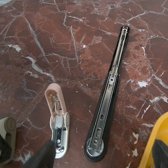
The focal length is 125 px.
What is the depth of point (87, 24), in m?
0.378
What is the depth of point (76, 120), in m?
0.237
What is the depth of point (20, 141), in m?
0.222
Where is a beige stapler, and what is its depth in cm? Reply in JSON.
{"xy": [8, 127], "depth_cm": 20.7}
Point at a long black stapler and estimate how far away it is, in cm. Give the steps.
Position in the image: (108, 94)
Opposite edges: (91, 161), (128, 27)
Span in pixels = √((128 − 91)² + (161 − 27)²) = 139 px
Real span ≈ 28.1 cm
Distance from the camera = focal length × real span / span in pixels = 125 × 28.1 / 139 = 25.3 cm
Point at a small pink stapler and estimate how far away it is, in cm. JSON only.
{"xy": [57, 117], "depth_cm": 21.9}
